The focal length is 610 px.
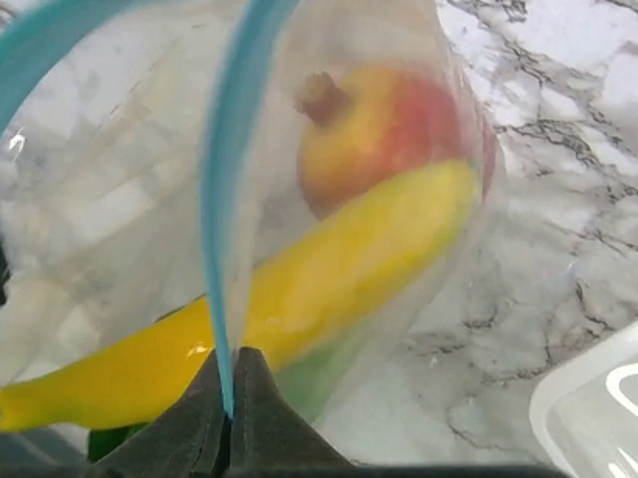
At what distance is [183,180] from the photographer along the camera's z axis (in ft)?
1.208

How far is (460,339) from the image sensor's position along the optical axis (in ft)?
1.085

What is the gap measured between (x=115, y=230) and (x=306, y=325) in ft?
0.714

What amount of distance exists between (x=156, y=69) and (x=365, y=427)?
0.249 meters

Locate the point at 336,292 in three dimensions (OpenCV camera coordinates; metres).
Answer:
(0.005, 0.018, 0.202)

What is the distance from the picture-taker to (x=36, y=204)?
0.391 metres

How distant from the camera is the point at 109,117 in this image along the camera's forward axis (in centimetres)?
38.2

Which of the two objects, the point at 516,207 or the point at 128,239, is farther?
the point at 128,239

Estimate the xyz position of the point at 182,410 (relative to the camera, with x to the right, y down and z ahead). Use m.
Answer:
(-0.023, 0.029, 0.098)

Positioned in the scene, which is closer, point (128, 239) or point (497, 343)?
point (497, 343)

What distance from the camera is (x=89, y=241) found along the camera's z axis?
15.02 inches

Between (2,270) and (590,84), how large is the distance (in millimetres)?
298

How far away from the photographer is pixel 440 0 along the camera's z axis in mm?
341

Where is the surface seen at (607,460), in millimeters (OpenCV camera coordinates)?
(144, 111, 310)

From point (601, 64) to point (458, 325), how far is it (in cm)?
14.9

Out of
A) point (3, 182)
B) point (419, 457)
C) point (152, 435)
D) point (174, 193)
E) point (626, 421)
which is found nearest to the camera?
point (152, 435)

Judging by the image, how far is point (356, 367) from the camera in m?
0.342

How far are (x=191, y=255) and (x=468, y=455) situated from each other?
0.635 feet

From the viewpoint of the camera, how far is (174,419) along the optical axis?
0.094 metres

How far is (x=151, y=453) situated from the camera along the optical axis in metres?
0.080

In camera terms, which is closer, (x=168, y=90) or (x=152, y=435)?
(x=152, y=435)

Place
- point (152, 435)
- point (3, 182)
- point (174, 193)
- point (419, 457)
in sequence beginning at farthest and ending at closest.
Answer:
point (3, 182)
point (174, 193)
point (419, 457)
point (152, 435)

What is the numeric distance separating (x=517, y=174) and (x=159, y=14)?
0.232 meters
